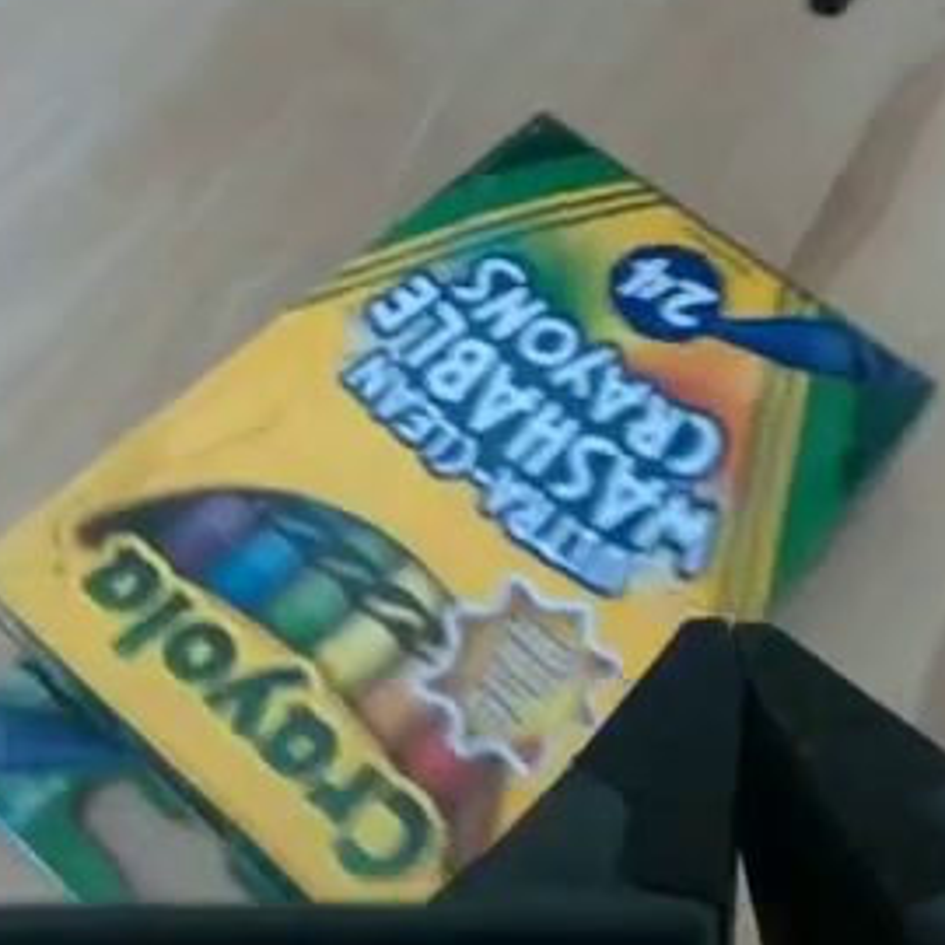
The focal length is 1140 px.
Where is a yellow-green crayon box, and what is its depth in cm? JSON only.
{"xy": [526, 456], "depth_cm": 14.5}
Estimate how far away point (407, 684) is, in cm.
13.1
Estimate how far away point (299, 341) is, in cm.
15.1
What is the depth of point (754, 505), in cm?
14.6
